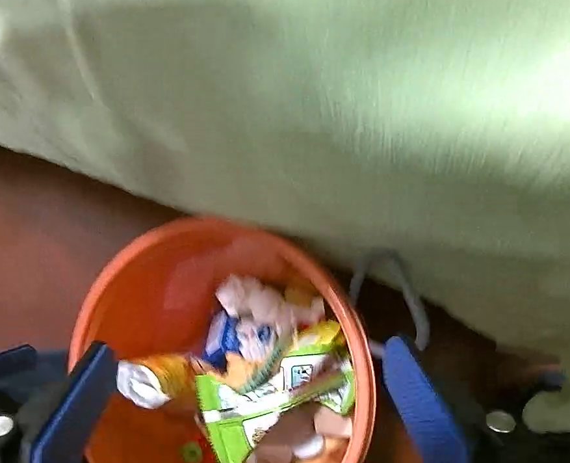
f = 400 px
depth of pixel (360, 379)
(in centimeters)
21.1 cm
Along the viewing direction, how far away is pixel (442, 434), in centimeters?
8.0 cm
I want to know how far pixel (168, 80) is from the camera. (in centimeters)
12.5 cm
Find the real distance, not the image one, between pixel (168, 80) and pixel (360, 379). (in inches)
7.1 in
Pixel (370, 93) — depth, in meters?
0.081 m
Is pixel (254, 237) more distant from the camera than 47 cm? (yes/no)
no
